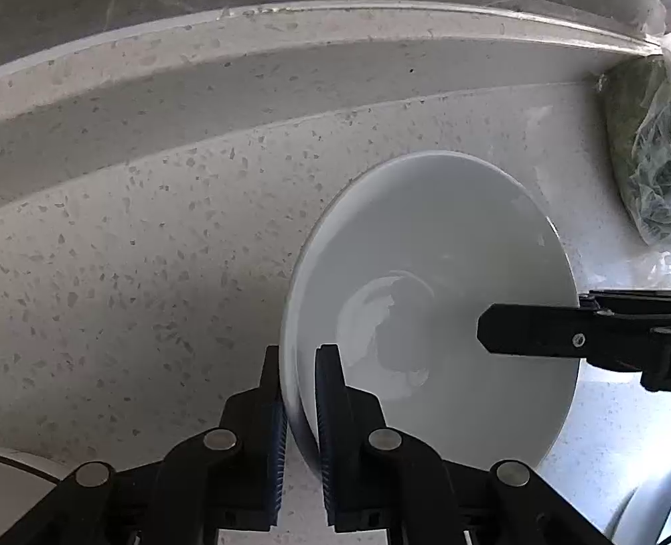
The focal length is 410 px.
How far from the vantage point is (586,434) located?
257 mm

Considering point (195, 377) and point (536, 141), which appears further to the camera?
point (536, 141)

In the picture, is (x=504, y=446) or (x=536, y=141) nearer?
(x=504, y=446)

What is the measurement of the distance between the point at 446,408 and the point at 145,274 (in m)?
0.136

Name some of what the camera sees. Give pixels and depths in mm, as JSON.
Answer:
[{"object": "round white ceramic bowl", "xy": [432, 307], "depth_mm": 170}]

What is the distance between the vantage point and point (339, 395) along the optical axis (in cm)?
10.0

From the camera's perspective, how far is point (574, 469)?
0.248 meters

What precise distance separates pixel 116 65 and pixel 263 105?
0.072 m

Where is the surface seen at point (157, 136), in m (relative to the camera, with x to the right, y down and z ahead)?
(-0.071, -0.055, 0.152)

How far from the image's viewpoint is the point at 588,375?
0.868 ft

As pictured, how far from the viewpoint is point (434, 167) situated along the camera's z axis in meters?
0.134

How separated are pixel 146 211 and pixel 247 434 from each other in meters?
0.110

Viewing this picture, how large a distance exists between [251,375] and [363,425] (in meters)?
0.087

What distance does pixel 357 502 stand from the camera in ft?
0.235

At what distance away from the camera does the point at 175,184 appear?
165mm

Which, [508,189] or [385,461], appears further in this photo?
[508,189]

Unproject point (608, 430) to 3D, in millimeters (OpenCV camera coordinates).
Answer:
(225, 127, 271)

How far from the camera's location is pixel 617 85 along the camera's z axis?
0.309 meters
